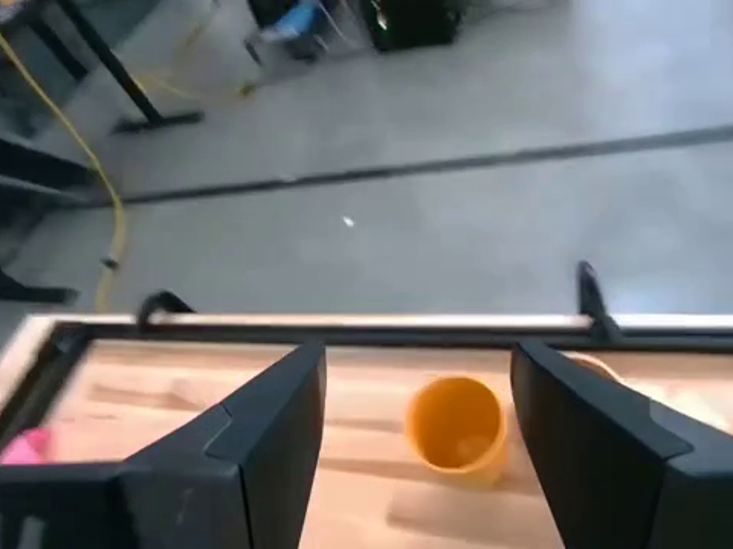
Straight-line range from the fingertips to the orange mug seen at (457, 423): 14.8in.
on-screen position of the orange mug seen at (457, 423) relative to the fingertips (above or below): Below.
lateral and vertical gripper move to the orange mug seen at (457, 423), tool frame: Right: 2.5in and down: 9.2in.
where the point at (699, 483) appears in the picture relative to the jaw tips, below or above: Below.
